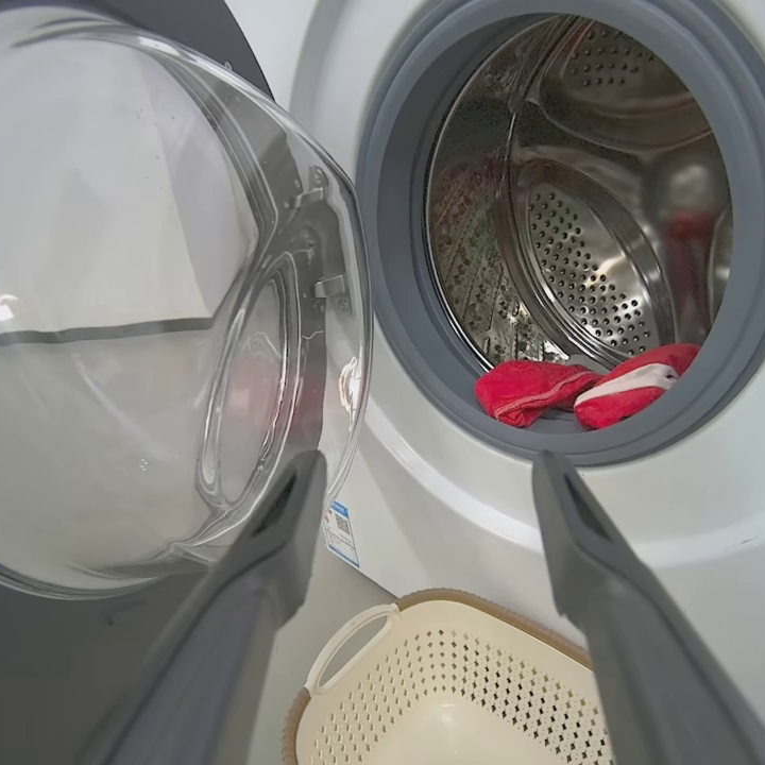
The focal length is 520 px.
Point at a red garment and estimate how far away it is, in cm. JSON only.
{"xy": [622, 394], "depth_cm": 38.7}
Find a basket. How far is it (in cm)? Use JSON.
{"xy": [466, 686], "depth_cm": 53.1}
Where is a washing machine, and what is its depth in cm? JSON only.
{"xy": [759, 179], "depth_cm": 25.1}
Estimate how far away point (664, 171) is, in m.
0.595
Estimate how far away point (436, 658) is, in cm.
52.5
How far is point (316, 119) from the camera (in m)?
0.440
